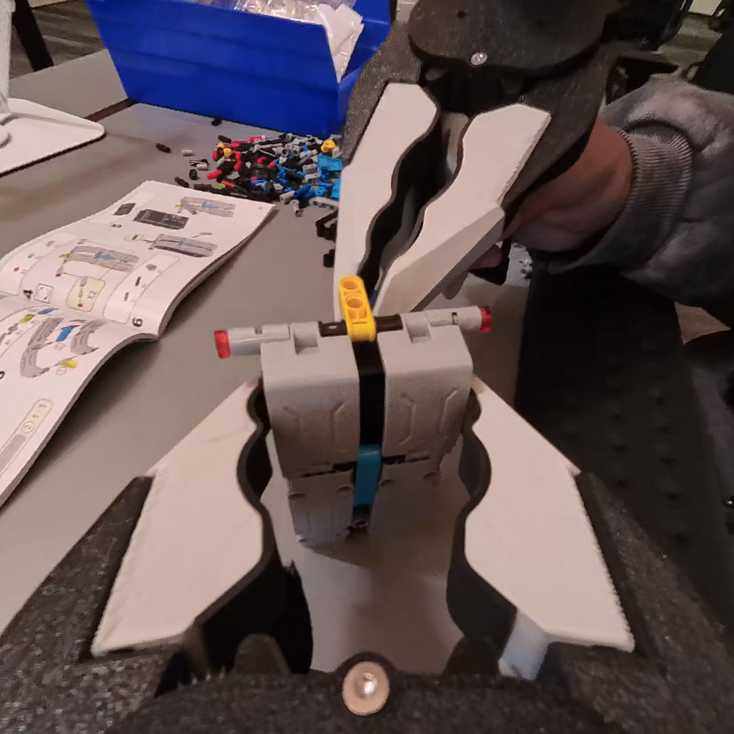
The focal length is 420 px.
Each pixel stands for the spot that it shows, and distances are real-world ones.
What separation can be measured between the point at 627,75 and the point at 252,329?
5.068 ft

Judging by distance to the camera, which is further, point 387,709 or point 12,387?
point 12,387

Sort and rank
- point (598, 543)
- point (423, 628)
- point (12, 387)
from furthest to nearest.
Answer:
point (12, 387)
point (423, 628)
point (598, 543)

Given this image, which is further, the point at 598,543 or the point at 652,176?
the point at 652,176

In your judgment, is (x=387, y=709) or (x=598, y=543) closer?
(x=387, y=709)

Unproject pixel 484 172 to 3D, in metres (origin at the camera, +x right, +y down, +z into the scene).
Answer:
(0.040, -0.064, 0.153)

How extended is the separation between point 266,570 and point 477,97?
0.612ft

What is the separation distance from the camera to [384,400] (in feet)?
0.39

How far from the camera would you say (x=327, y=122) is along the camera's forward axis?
1.661ft

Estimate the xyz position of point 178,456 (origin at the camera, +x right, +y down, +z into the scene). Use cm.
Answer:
(-4.3, 2.1, 9.4)

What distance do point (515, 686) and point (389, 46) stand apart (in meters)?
0.22

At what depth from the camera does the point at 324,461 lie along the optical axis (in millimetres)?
129

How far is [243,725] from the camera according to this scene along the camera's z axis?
0.142ft

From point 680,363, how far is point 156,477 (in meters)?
0.29

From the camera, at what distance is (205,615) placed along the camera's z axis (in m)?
0.06

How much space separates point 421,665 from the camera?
153mm

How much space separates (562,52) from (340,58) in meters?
0.46

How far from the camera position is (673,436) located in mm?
218

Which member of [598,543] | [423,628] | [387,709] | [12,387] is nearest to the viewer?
[387,709]

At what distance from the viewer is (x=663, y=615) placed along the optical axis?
2.32 inches

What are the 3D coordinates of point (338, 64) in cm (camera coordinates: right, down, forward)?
(-3.4, -34.4, 54.0)

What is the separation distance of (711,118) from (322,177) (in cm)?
31.0

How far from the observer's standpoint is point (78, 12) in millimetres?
3638
